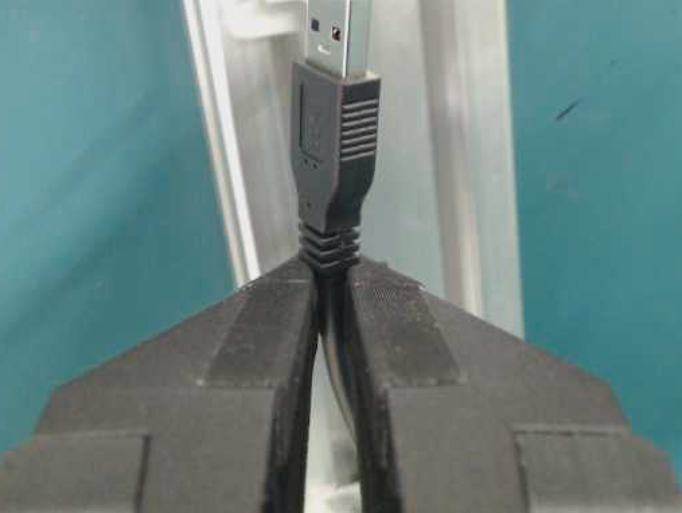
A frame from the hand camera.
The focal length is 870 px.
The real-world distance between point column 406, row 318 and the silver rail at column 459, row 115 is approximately 0.080m.
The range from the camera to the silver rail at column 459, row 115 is 0.180m.
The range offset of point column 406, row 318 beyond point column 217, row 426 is 0.035m.
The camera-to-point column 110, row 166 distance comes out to 0.185m.
